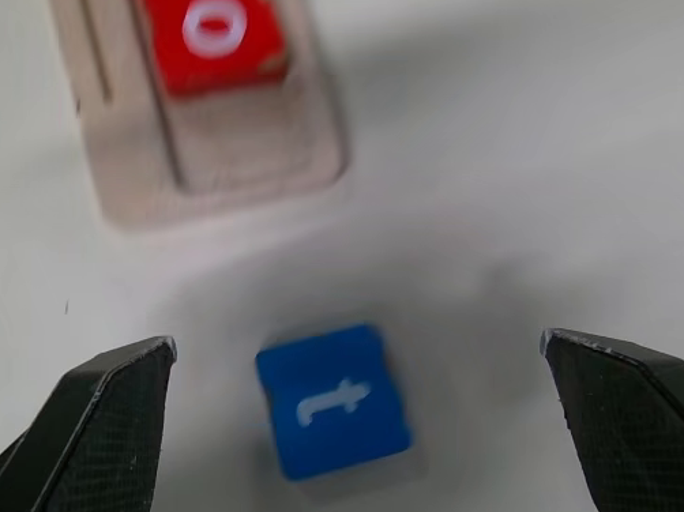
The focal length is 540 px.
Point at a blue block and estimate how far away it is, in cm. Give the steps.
Position in the image: (327, 383)
Edges: (272, 417), (392, 383)
Size in pixels = √((392 - 272)² + (417 - 383)²) = 125 px
True size ≈ 3.2 cm
Depth = focal length × true size / size in pixels = 540 × 3.2 / 125 = 13.8 cm
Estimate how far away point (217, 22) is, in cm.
15.0
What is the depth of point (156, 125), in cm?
15.4
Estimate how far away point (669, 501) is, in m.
0.069
